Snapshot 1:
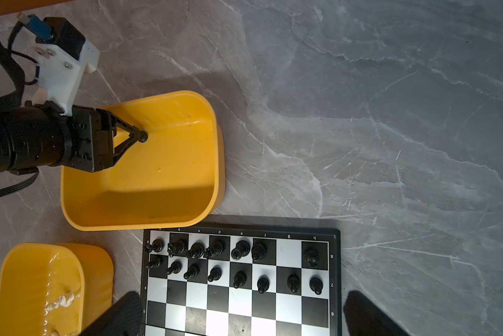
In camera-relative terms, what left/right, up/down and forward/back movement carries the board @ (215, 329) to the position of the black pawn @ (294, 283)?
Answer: Right by 10.1 cm, up by 7.0 cm, back by 2.7 cm
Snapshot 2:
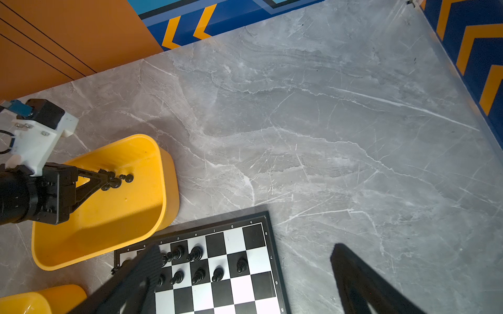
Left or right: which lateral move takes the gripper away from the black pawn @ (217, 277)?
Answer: Right
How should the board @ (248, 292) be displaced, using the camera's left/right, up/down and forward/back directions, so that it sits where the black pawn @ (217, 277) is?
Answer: Left by 4.6 cm, up by 2.3 cm, back by 0.3 cm
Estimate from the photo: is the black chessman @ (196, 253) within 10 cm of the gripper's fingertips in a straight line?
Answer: No
